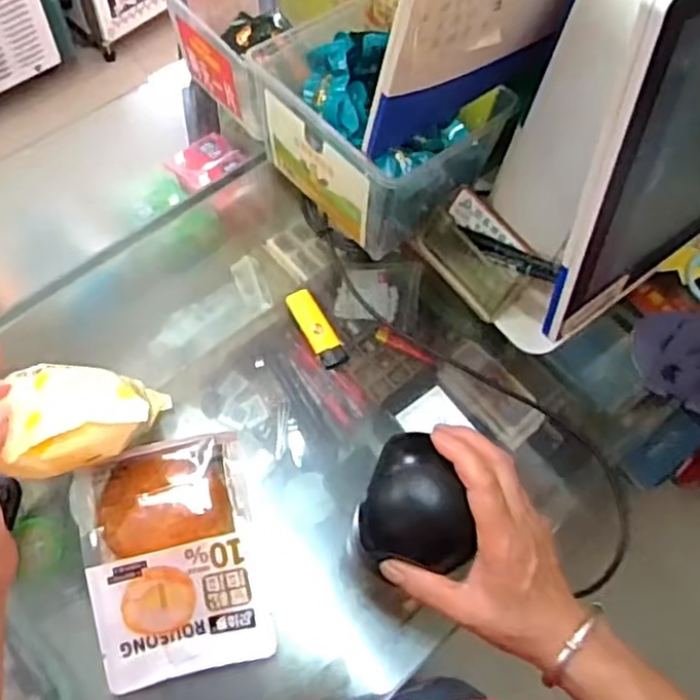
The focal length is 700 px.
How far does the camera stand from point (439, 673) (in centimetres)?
79.6

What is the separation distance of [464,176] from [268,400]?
1.126 feet

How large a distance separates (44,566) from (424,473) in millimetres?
413

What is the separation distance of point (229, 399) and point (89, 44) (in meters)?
1.54

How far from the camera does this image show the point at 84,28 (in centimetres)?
178.9

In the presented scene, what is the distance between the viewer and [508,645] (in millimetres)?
437

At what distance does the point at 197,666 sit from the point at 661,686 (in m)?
0.30

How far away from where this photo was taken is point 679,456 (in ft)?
4.18

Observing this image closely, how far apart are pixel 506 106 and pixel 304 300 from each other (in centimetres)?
23.9

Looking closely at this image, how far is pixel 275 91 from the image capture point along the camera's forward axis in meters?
0.59

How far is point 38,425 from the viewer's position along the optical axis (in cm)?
40.8

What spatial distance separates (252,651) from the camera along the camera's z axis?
0.50 meters

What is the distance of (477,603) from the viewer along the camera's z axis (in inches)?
16.98

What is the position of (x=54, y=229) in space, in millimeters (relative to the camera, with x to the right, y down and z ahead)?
(-322, -131, 744)

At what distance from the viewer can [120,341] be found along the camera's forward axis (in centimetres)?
74.1

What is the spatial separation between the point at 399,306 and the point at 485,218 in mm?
249

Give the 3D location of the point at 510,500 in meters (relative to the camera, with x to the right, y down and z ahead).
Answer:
(0.099, 0.093, 0.447)

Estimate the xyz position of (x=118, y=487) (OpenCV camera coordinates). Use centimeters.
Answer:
(-16.3, 9.6, 48.7)
